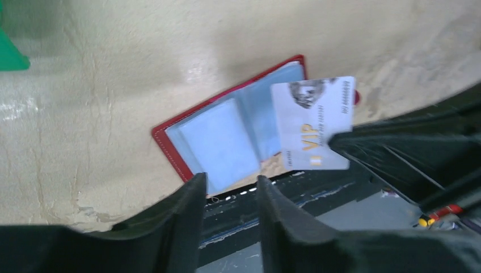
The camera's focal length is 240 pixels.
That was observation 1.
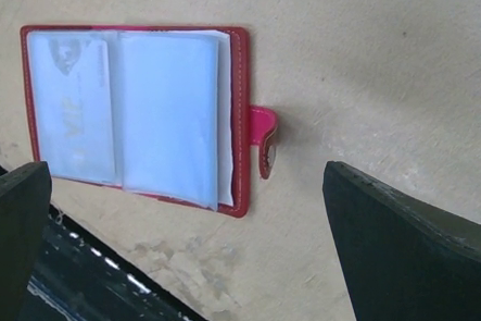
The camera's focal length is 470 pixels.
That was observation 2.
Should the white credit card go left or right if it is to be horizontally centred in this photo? Right.
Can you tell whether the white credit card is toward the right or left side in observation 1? Right.
